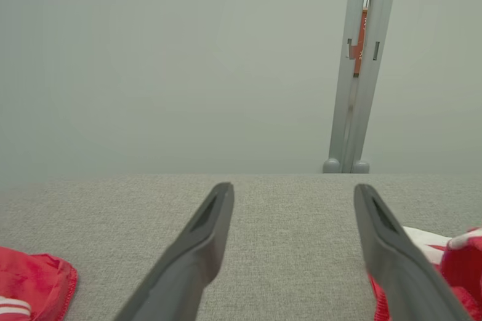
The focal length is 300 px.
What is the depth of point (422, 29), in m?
0.57
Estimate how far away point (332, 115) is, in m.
0.65
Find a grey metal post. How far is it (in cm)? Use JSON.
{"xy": [355, 89], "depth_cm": 62.7}
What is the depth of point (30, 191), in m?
0.34
